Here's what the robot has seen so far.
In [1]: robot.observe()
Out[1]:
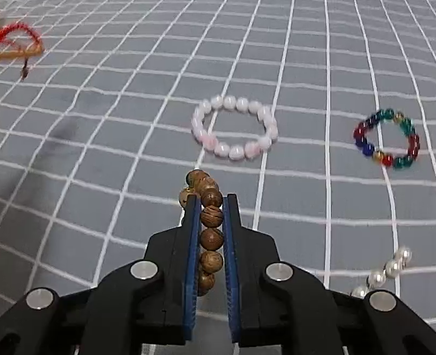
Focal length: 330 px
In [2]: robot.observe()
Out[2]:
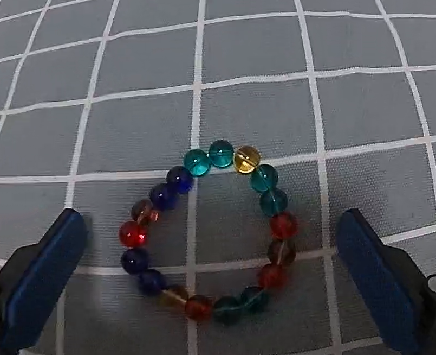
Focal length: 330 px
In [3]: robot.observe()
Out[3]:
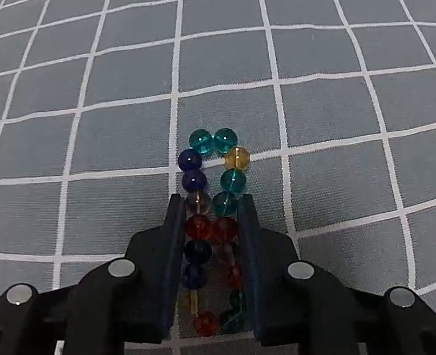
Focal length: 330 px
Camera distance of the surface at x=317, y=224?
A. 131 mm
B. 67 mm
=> A.
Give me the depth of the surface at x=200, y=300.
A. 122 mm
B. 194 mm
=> A.
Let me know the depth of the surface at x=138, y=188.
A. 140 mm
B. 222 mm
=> A.
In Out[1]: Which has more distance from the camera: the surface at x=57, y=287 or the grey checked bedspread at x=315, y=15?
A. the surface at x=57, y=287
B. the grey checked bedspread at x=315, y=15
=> B.
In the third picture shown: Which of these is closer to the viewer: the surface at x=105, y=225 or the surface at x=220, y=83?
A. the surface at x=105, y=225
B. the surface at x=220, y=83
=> A.
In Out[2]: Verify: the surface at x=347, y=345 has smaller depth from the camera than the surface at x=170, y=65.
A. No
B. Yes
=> B.
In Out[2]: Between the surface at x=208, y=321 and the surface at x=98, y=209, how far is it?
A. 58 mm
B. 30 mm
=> A.
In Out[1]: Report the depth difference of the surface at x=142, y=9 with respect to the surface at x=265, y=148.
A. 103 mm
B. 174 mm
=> B.
